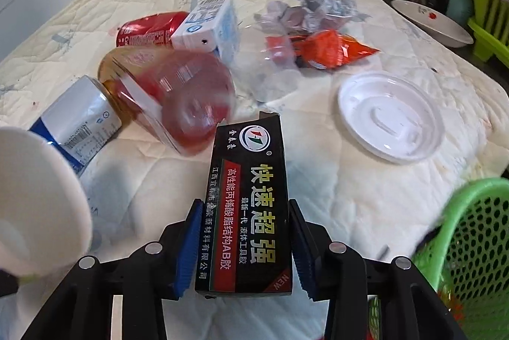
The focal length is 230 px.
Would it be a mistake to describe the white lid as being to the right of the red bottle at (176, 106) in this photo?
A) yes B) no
B)
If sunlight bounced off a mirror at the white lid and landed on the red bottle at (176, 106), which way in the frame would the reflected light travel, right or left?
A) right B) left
B)
